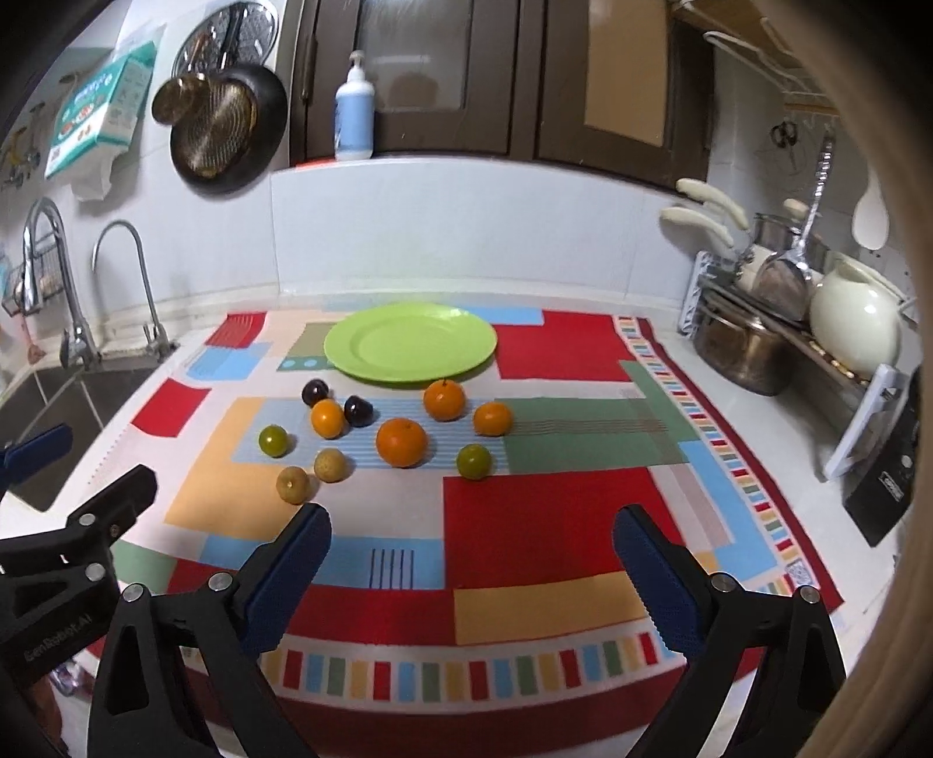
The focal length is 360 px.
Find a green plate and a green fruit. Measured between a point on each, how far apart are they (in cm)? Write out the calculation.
Green plate: at (400, 340), depth: about 46.4 cm
Green fruit: at (474, 462), depth: about 27.2 cm
Offset across the image: about 15.9 cm
Depth offset = 46.4 - 27.2 = 19.2 cm
Distance = sqrt(offset across the image^2 + depth offset^2) = sqrt(15.9^2 + 19.2^2) = 24.9 cm
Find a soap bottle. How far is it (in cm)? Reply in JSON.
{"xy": [354, 109], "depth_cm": 36.4}
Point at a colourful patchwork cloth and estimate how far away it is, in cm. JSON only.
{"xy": [467, 620], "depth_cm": 18.5}
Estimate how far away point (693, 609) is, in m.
0.06
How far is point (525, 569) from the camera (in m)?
0.22
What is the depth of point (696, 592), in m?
0.06
